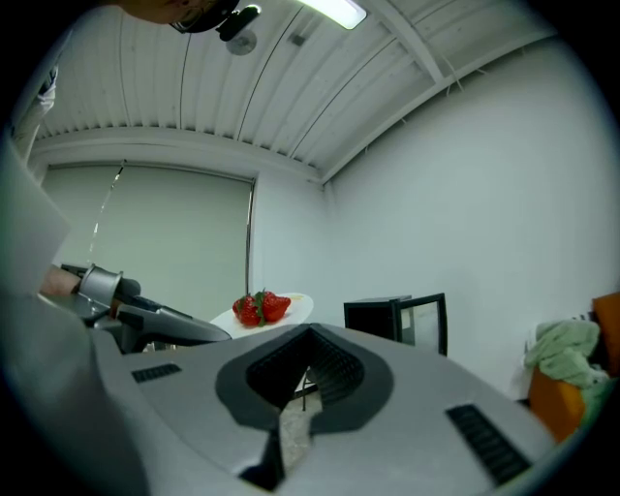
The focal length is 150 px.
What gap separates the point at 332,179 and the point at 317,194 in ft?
1.160

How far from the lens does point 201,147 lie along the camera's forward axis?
1179 millimetres

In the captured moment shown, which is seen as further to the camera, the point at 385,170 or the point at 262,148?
the point at 262,148

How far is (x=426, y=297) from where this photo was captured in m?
0.686

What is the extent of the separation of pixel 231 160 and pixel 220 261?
118.9cm

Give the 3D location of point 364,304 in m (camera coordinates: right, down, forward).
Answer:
(0.340, 0.352, 0.862)

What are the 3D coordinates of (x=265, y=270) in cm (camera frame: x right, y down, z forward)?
(-43.8, 21.1, 138.1)

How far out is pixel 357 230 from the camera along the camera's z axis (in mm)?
1656

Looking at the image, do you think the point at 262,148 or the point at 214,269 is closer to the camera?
the point at 214,269

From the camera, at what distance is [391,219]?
1.332 metres

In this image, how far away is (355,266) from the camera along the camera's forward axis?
1.624 m

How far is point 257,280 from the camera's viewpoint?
130.4cm

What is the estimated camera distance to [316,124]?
1404 mm

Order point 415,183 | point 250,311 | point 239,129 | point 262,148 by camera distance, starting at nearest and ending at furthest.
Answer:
point 250,311
point 415,183
point 239,129
point 262,148

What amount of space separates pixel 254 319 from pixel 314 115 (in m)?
1.941

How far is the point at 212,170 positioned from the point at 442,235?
2.489m

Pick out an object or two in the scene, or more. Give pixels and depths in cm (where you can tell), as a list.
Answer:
- plate (292,309)
- fridge (397,315): 65.0 cm

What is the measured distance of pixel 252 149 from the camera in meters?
1.523
